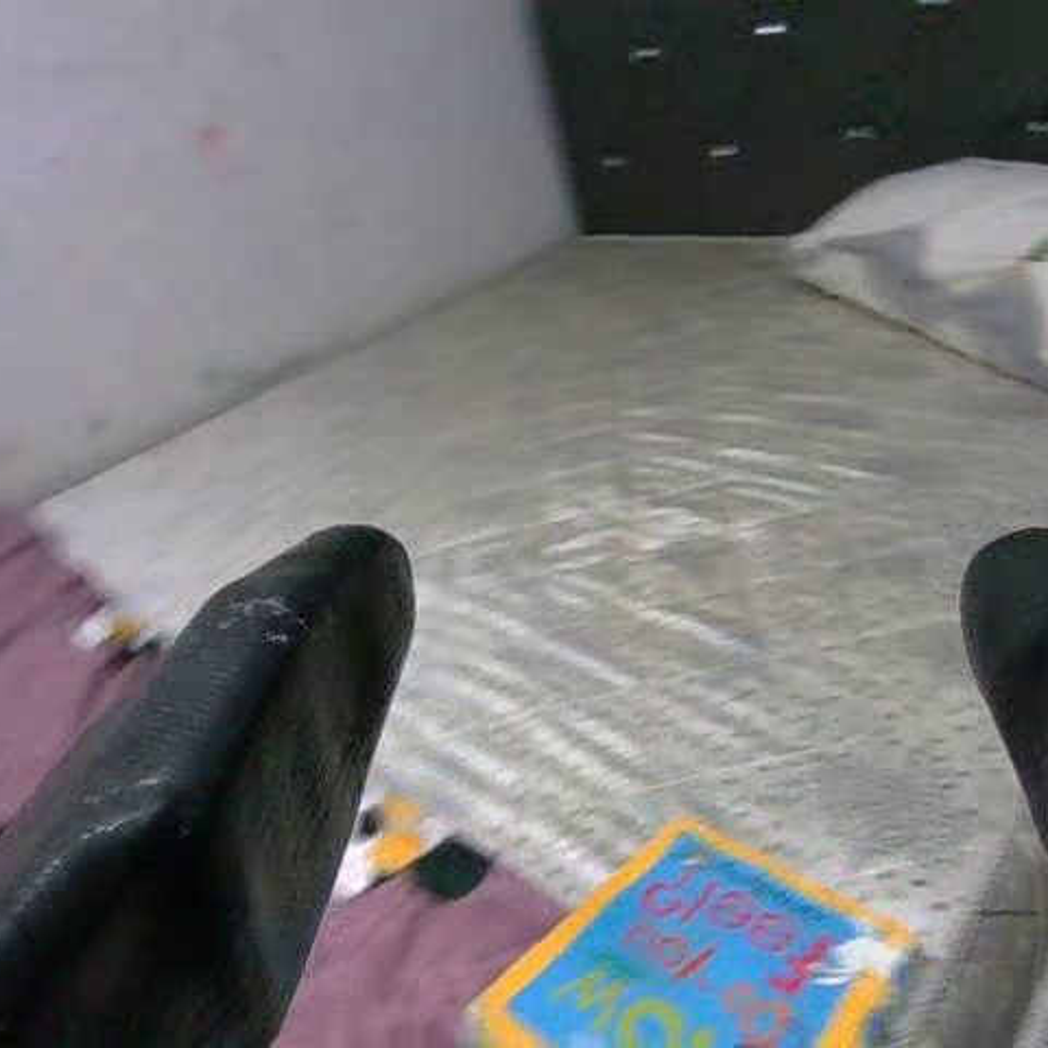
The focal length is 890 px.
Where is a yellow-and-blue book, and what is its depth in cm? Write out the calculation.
Pixel: (704, 948)
Edges: (551, 933), (911, 933)
Size in the image = 911 - 551 = 360 px
Physical size: about 18.6 cm
Distance from the camera = focal length * physical size / size in the image = 890 * 18.6 / 360 = 46.0 cm
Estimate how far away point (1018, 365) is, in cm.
89.6
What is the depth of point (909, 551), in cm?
71.7
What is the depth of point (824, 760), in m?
0.555
